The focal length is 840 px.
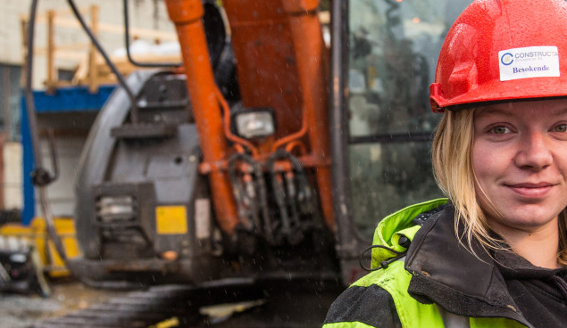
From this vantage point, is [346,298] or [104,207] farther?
[104,207]

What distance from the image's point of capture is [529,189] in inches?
58.9

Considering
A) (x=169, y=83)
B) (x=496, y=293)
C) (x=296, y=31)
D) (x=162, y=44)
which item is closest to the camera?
(x=496, y=293)

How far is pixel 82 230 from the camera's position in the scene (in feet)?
14.9

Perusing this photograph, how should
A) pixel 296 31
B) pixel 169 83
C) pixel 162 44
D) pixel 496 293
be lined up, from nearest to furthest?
1. pixel 496 293
2. pixel 296 31
3. pixel 169 83
4. pixel 162 44

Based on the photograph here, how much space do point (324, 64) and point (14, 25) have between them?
1835cm

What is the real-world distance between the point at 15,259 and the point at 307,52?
725cm

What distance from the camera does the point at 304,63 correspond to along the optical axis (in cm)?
423

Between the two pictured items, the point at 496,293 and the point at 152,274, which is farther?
the point at 152,274

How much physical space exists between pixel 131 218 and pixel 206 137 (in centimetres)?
57

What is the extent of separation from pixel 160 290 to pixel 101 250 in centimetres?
132

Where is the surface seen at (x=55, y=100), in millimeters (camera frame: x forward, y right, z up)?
(11475, -3048, 850)

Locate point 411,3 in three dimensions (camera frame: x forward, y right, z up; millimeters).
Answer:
(4341, 659, 830)

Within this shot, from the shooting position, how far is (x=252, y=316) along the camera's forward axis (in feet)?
16.0

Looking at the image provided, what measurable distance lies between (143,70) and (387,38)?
61.2 inches

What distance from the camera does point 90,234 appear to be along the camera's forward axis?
446 cm

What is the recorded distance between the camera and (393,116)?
439 cm

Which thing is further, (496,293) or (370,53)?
(370,53)

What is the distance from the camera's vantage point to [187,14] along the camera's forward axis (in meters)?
4.13

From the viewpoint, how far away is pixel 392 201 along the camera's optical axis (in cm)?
440

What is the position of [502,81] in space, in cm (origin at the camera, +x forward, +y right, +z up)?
(147, 39, 15)

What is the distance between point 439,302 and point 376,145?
121 inches

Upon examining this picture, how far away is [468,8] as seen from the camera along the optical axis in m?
1.61
